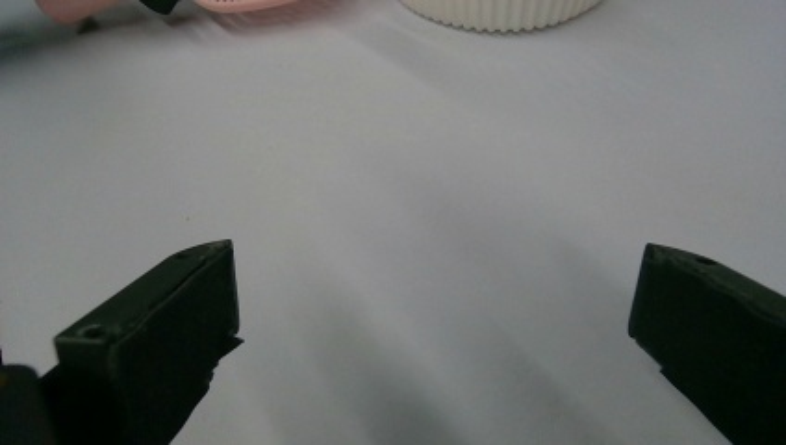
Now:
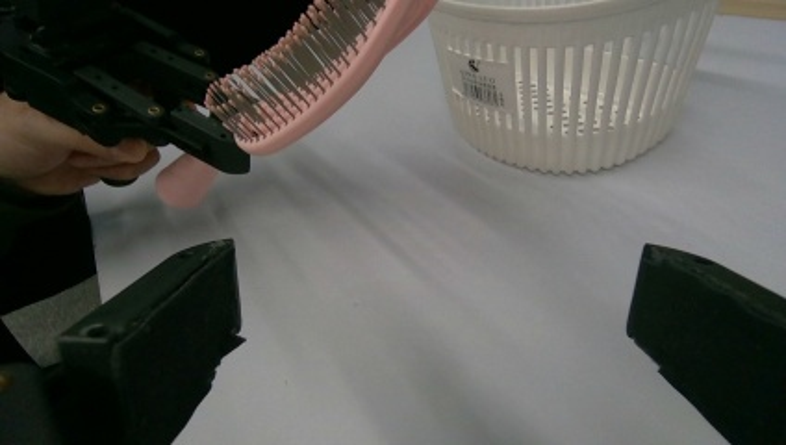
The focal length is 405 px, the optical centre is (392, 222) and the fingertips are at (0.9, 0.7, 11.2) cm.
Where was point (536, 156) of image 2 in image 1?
[473, 11]
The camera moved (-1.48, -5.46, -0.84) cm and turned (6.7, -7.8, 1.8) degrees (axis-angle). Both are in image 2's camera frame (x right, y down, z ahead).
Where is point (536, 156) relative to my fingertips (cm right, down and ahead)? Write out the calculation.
Same point in image 1: (473, 11)
Lens distortion: small
Corrected for the turn = (473, 11) rotated by (-6.7, 7.8, -1.8) degrees = (520, 59)
Shift in y = 59 - 156 = -97 px
Pixels from centre = 59 - 222 = -163 px
Depth = (focal length * move down - pixels from centre * move ahead) / shift = (405 * (-5.46) - (-163) * (-0.84)) / (-97) = (-2211.3 - 136.92) / (-97) = -2348.22 / (-97) = 24.2 cm
Right of the camera = (x - centre x) * depth / focal length = (536 - 392) * 24.2 / 405 = 8.6 cm
Down from the camera = (y - centre y) * depth / focal length = (156 - 222) * 24.2 / 405 = -3.9 cm
Offset = (right, down, depth) - fingertips = (8.6, -3.9, 24.2) - (0.9, 0.7, 11.2) = (7.7, -4.6, 13.0) cm
Would closing now pinch that exact spot? no
